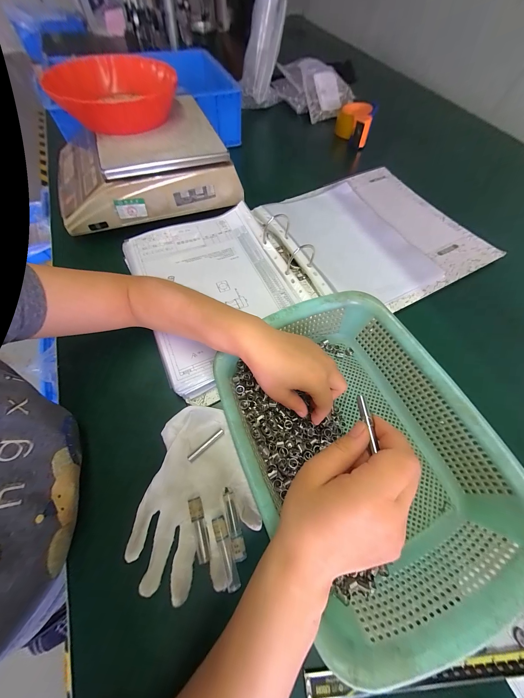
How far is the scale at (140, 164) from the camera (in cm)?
47.8
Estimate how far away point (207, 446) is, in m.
0.283
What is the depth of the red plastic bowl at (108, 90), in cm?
39.2
